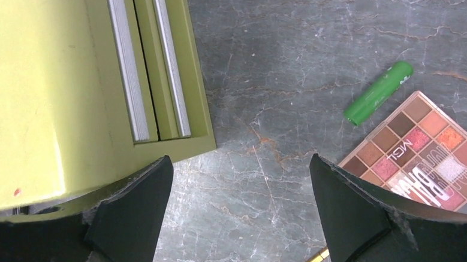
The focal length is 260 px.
fingertip plane to the eyeshadow palette located at (x=418, y=156):
5.0cm
TCP lateral offset to the eyeshadow palette located at (x=418, y=156):
right: 16.1cm
